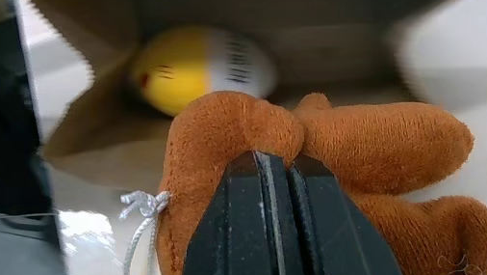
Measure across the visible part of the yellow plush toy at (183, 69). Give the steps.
Physical size ≈ 8.4 cm
Edge pixels: (129, 81), (264, 53)
Size in the image = √((264 - 129)² + (81 - 53)²) = 138 px
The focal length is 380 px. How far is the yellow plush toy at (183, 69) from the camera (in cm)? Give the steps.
Distance from the camera = focal length · physical size / size in the image = 380 · 8.4 / 138 = 23.1 cm
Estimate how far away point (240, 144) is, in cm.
10.5
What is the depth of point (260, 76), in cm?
23.4
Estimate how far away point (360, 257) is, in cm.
6.1
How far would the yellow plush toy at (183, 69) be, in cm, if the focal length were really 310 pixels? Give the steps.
Distance from the camera = focal length · physical size / size in the image = 310 · 8.4 / 138 = 18.9 cm
